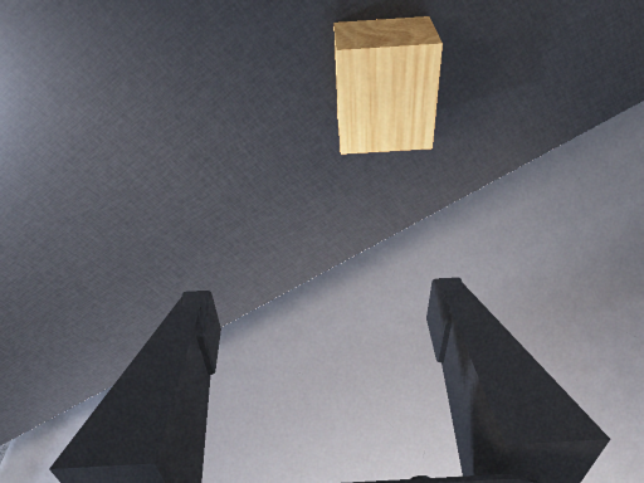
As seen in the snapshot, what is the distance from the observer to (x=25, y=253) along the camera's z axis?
1.446ft

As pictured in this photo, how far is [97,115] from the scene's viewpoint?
1.167 ft

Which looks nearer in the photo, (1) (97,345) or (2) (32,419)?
(1) (97,345)

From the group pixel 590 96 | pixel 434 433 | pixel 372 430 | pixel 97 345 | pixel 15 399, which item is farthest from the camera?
pixel 15 399

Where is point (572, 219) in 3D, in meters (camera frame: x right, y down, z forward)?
(0.226, -0.020, 0.468)

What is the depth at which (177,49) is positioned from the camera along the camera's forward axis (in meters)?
0.326

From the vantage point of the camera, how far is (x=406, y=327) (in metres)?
0.512

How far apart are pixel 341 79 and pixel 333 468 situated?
0.340 meters

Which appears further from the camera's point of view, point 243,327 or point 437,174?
point 243,327

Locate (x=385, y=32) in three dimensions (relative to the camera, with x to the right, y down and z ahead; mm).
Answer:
(37, -121, 300)

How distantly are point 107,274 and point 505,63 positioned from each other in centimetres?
36.2

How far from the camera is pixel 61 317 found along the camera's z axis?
0.497 m

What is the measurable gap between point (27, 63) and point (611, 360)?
44.6cm

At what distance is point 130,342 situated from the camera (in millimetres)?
525

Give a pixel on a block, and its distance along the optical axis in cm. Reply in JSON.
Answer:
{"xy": [386, 83], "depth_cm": 29.8}

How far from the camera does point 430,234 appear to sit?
572 millimetres

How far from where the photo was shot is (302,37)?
32.2 cm

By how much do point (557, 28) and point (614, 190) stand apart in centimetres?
19.9
